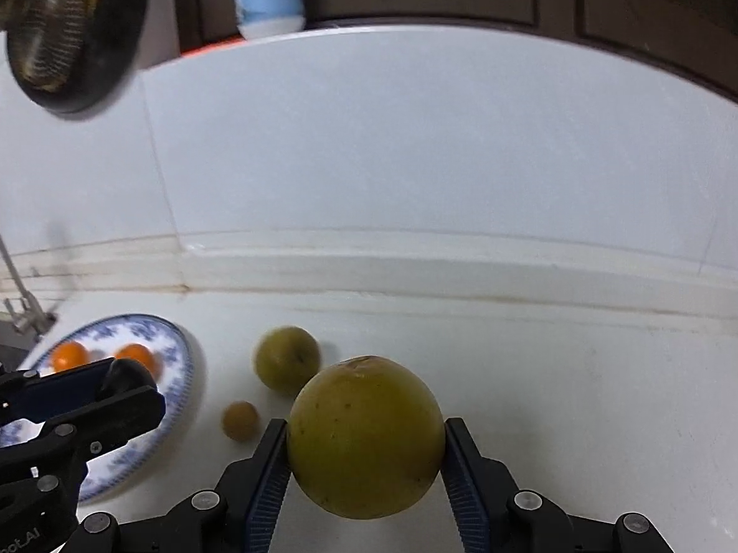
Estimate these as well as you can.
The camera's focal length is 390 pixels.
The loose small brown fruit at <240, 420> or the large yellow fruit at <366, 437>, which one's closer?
The large yellow fruit.
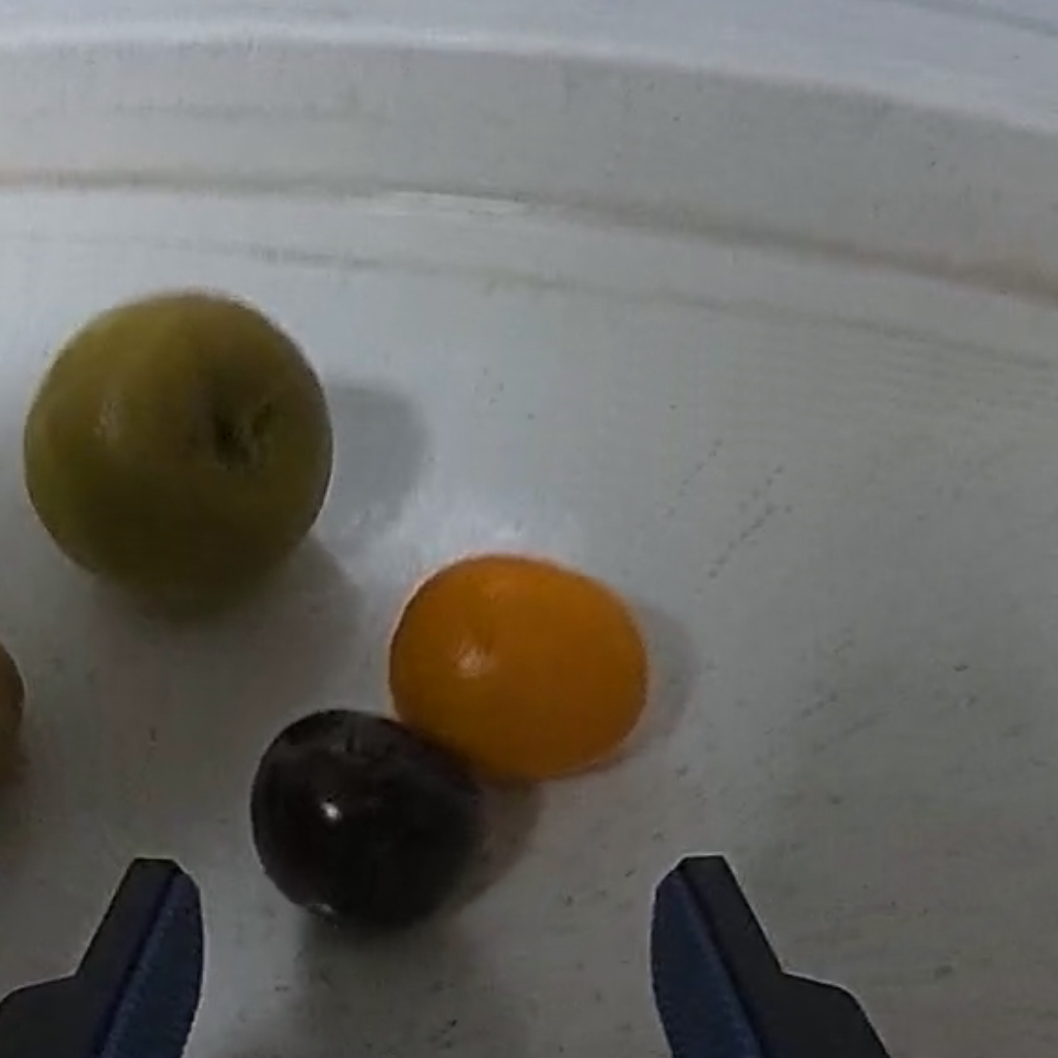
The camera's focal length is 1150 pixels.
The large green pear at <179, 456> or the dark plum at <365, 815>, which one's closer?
The dark plum.
